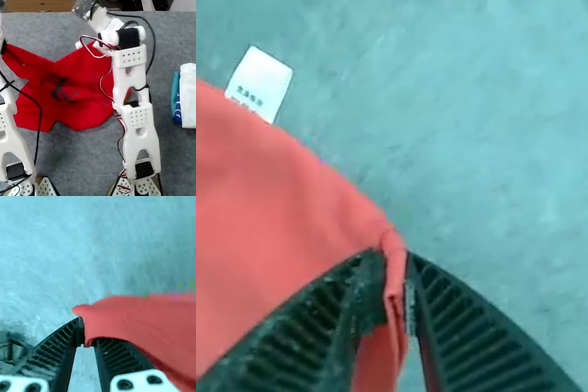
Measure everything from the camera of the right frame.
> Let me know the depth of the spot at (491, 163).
30.7 centimeters
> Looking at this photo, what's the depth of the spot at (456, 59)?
30.2 centimeters
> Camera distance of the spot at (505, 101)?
31.1 centimeters
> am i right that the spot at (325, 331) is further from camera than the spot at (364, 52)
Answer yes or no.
No
